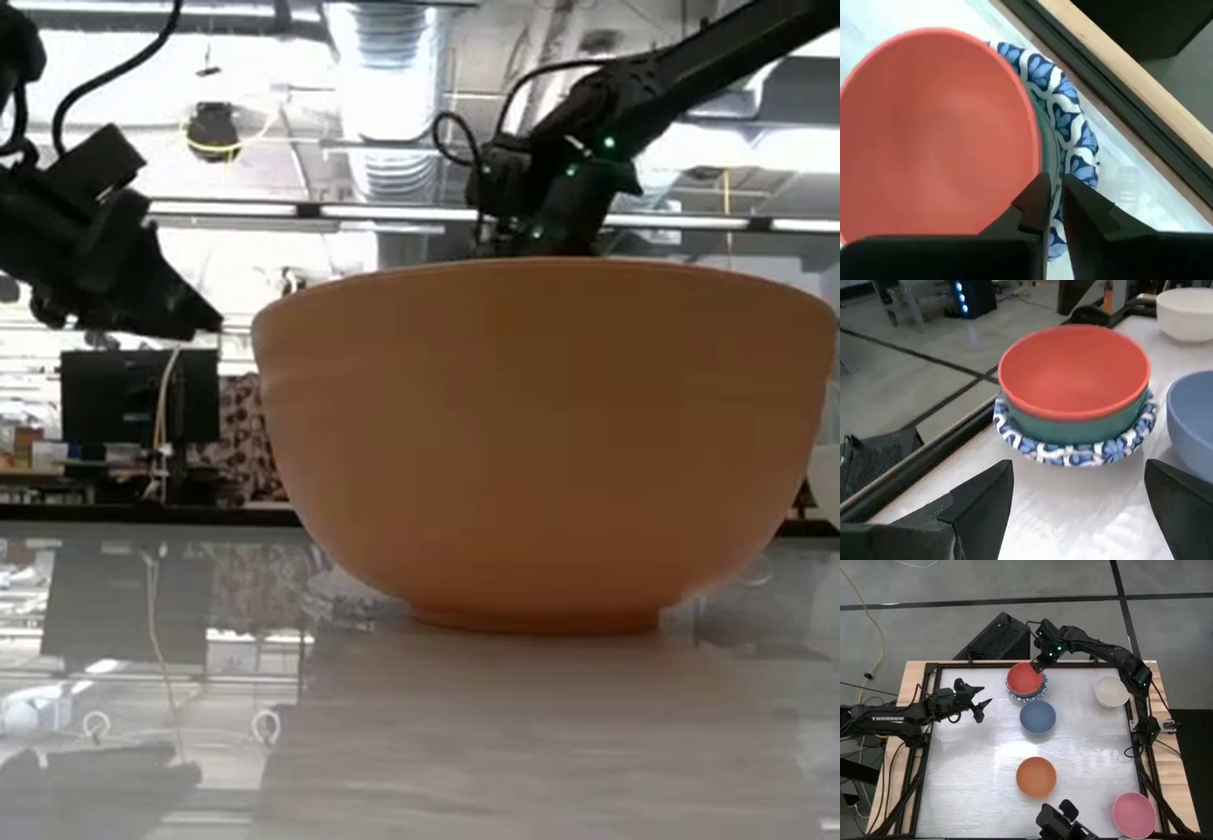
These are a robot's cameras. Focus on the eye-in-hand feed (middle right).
The fingertips would draw level with the teal bowl at (1071, 426) after a forward move of 129 mm.
The forward distance from the fingertips along the gripper's axis to the blue-patterned white bowl at (1068, 450) is 131 mm.
